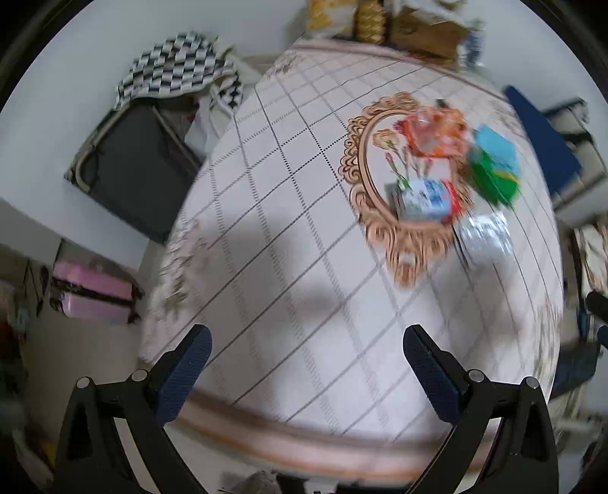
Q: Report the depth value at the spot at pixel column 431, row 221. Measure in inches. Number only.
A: 10.7
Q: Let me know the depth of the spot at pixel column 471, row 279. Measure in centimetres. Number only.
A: 24.4
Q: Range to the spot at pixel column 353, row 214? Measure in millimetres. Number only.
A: 283
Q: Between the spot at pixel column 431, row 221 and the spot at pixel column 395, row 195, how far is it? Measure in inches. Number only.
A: 2.4
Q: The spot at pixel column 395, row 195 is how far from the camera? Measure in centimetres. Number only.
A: 28.8
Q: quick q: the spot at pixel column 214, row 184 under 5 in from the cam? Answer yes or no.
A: no
